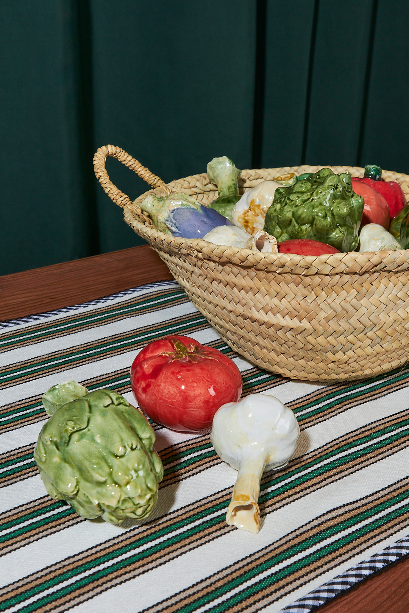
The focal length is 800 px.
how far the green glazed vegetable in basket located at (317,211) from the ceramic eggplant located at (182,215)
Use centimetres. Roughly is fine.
~14 centimeters.
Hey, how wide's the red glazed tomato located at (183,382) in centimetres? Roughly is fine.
~9 centimeters.
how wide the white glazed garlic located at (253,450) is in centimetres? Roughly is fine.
~6 centimeters.
